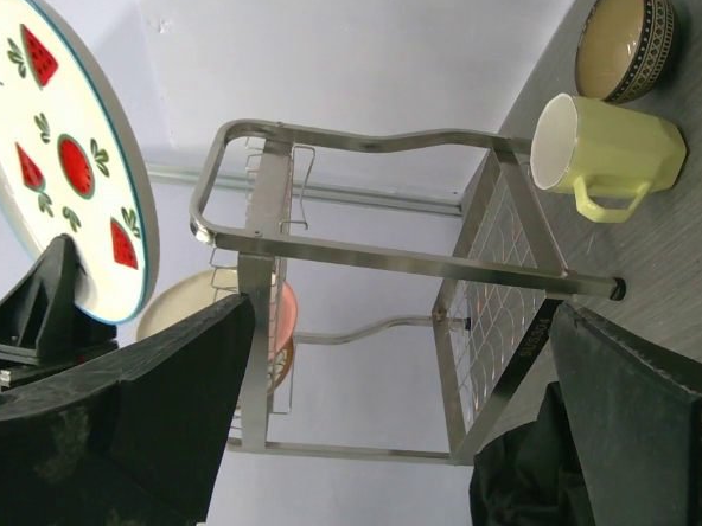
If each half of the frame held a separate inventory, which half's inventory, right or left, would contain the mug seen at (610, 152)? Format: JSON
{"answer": "right"}
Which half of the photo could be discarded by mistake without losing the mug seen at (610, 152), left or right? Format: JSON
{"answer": "left"}
